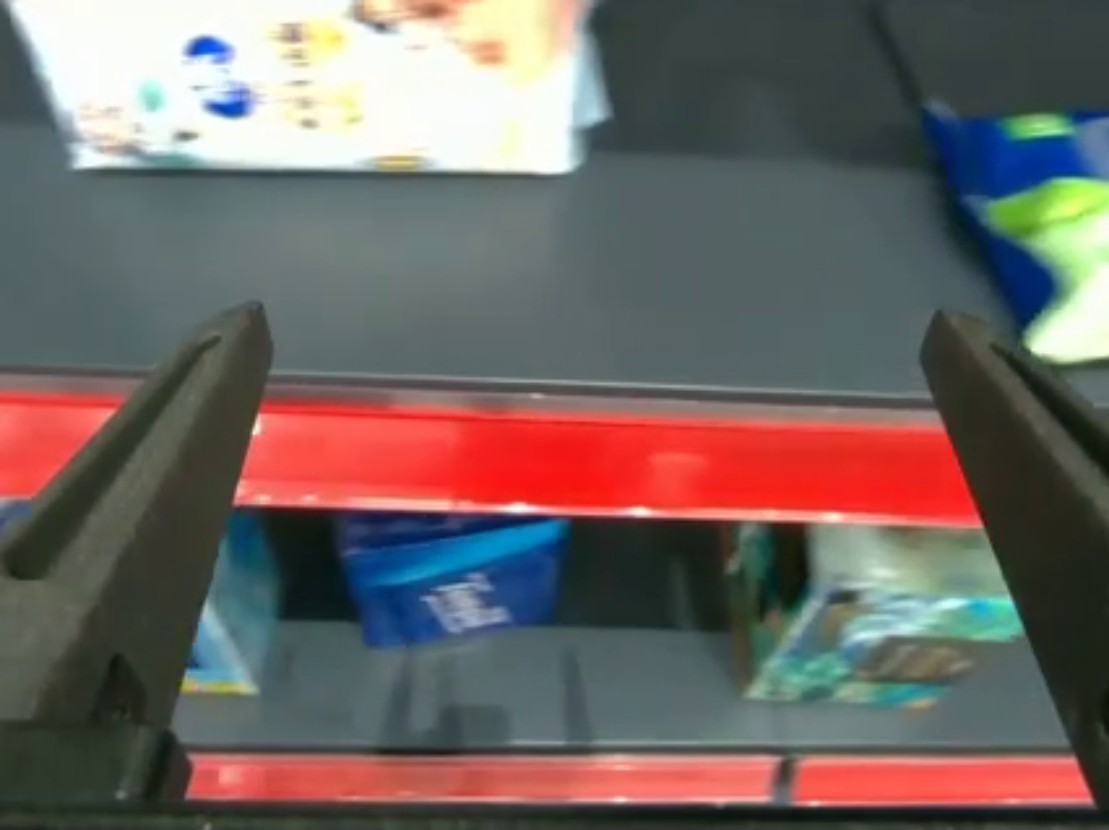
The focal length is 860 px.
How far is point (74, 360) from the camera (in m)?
0.300
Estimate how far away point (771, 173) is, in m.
0.386
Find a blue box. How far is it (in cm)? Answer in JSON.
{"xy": [454, 573], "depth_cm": 58.8}
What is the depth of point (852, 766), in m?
0.625
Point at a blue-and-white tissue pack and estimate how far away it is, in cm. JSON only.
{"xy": [274, 32], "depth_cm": 31.4}
